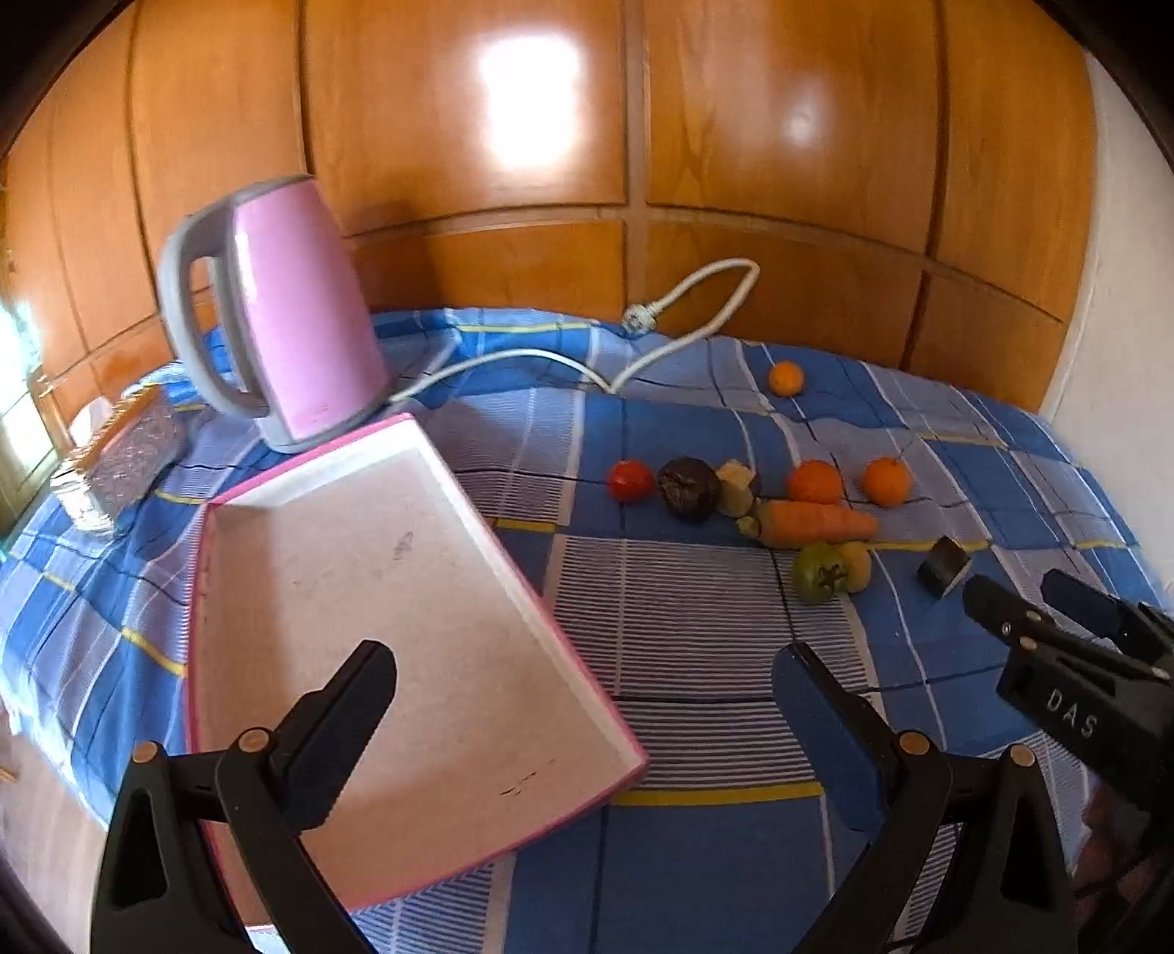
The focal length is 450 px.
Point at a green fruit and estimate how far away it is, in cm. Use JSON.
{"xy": [821, 571], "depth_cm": 21.5}
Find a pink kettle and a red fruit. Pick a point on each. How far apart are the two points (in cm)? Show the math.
Pink kettle: at (299, 336), depth ≈ 28.8 cm
Red fruit: at (629, 481), depth ≈ 27.8 cm
Offset in the image plane ≈ 28.1 cm
Depth offset = 28.8 − 27.8 = 1.0 cm
Straight-line distance = √(offset in the image plane² + depth offset²) = √(28.1² + 1.0²) = 28.1 cm
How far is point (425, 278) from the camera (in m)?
0.457
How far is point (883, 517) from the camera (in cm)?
27.9
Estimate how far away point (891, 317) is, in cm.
43.7
